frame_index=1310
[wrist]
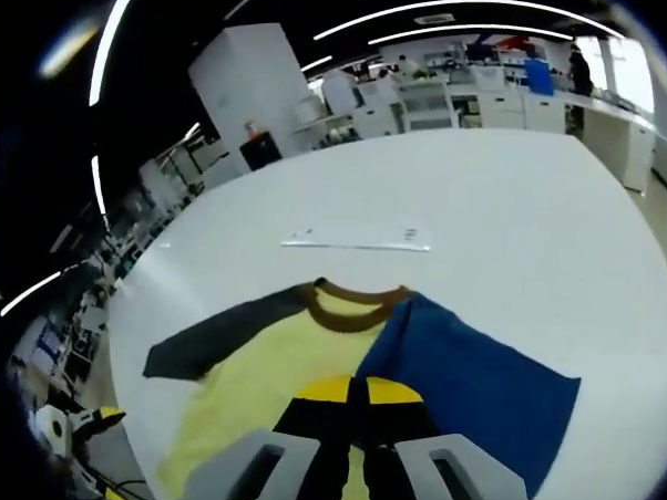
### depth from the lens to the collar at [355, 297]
~11.3 in

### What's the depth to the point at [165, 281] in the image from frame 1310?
~25.3 in

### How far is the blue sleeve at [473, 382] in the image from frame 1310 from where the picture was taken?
~6.0 in

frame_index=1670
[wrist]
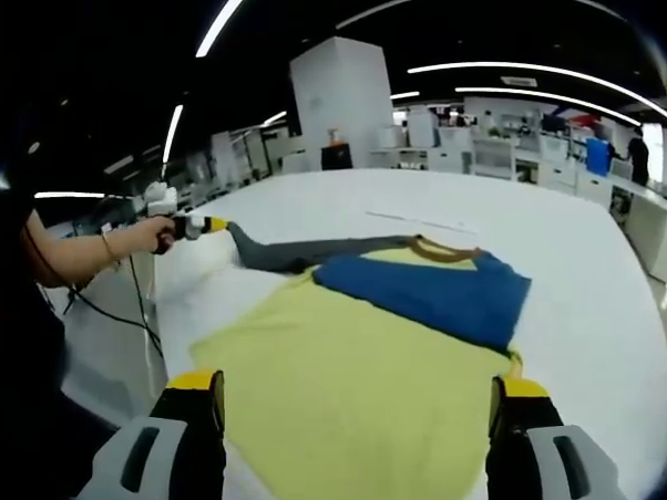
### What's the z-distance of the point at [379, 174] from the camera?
~45.0 in

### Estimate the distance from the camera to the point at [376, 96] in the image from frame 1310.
~72.8 in

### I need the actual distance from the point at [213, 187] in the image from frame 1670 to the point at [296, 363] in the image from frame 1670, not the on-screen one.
~215.3 in

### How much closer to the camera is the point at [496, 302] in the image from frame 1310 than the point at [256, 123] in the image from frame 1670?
178.5 in

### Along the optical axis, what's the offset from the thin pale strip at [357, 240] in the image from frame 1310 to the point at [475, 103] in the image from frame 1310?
~41.2 in

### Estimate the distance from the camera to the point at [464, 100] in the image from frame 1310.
~60.4 in

